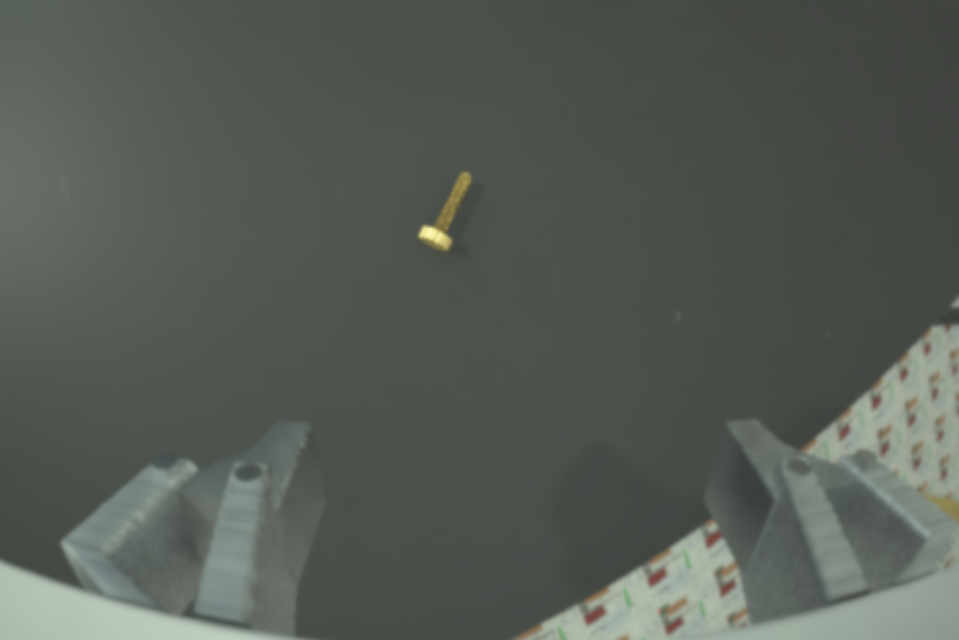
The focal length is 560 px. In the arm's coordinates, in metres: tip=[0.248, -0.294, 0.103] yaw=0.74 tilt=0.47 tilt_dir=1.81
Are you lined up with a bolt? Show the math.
Bolt: pixel (446, 216)
Going straight down, the gripper lands at: (426, 393)
Offset right in the image ≈ 0.006 m
Offset up in the image ≈ 0.066 m
Image right, in the arm's axes = (cos(yaw), sin(yaw)) = (cos(0.74), sin(0.74)) = (0.738, 0.674)
Image up, in the arm's axes = (-sin(yaw), cos(yaw)) = (-0.674, 0.738)
Move = offset right × image right + offset up × image up = 0.006 × (0.738, 0.674) + 0.066 × (-0.674, 0.738) = (-0.040, 0.053) m
Goal = tip + move = (0.248, -0.294) + (-0.040, 0.053) = (0.208, -0.241) m
Distance to move = √((-0.040)² + 0.053²) = 0.066 m
Lined up (within 0.02 m)? 0.066 ≥ 0.02, so no
